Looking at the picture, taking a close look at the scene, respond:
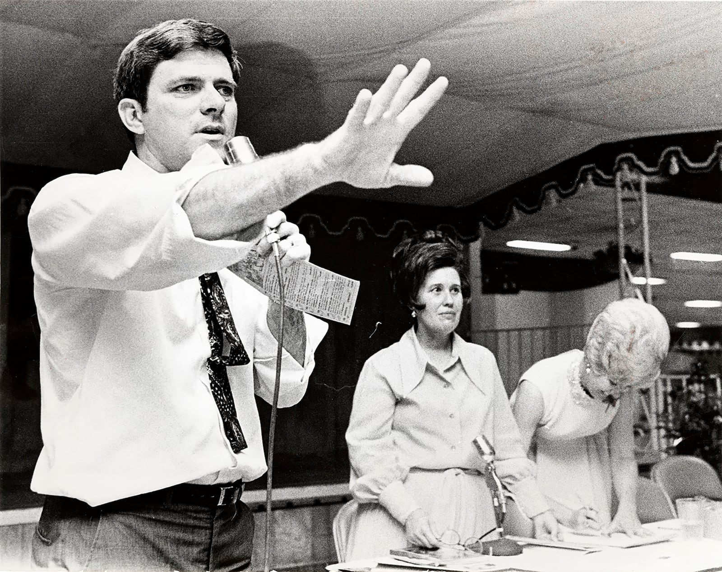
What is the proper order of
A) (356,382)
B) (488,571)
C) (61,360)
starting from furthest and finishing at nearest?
(356,382)
(488,571)
(61,360)

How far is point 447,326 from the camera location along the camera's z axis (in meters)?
2.08

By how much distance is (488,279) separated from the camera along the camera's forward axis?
214 centimetres

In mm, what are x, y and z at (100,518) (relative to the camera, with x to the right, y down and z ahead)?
(-429, 384, 1370)

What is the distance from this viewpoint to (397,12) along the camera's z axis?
2.00m

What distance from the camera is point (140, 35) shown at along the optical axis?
1730 mm

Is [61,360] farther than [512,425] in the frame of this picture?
No

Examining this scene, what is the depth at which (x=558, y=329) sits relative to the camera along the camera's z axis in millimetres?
2227

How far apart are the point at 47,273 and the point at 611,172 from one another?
5.31ft

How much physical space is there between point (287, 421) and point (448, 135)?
812 mm

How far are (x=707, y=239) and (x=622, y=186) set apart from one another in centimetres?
30

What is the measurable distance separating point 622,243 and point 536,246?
254mm

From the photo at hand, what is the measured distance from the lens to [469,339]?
6.91ft

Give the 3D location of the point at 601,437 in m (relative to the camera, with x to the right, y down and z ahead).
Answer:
(0.66, 0.42, 2.28)

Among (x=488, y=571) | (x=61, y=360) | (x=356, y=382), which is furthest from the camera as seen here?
(x=356, y=382)

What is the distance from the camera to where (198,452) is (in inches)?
54.4

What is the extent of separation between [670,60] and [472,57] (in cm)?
57

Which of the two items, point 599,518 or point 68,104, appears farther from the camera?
point 599,518

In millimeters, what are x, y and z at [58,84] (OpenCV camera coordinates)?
(-666, -444, 1830)

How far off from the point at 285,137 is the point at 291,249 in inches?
27.0

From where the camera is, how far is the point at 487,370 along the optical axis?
214 cm

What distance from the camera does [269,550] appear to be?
70.6 inches

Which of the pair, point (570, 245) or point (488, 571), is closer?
point (488, 571)
